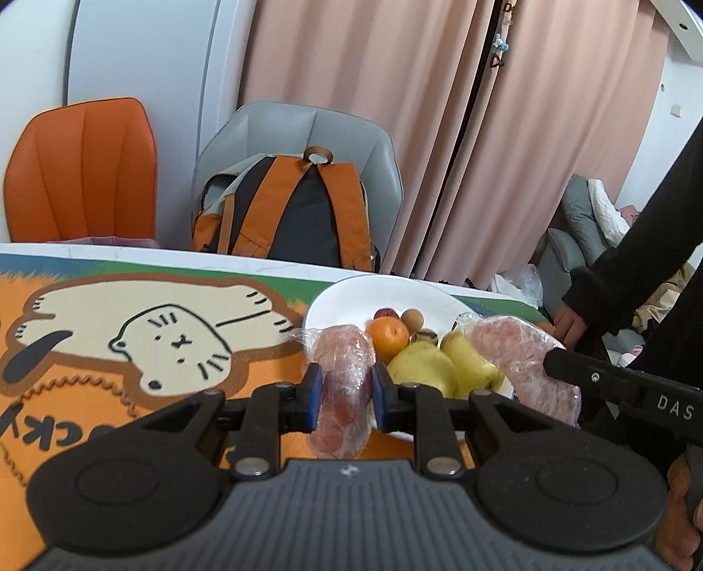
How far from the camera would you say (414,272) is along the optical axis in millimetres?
1801

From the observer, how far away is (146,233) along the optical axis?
0.77 meters

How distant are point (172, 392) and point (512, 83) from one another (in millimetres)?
1673

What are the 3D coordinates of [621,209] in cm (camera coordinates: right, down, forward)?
(193.3, -58.7, 165.4)

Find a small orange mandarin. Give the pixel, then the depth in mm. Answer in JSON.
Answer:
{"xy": [387, 338], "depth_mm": 286}

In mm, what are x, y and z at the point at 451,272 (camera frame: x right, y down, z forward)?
(595, -111, 1827)

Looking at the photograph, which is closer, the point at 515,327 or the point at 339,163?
the point at 515,327

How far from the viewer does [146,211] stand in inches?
29.12

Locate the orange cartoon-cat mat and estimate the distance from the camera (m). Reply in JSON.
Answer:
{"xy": [132, 334], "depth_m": 0.262}

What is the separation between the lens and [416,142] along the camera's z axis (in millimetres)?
1349

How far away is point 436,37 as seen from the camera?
1.05 m

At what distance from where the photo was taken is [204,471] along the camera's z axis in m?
0.05

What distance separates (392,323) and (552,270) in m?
1.86

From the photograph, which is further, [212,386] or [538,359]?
[212,386]

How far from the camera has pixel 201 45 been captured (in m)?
0.63

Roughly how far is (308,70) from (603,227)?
6.034 ft

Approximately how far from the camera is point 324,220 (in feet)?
2.04

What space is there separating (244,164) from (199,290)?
0.42 metres
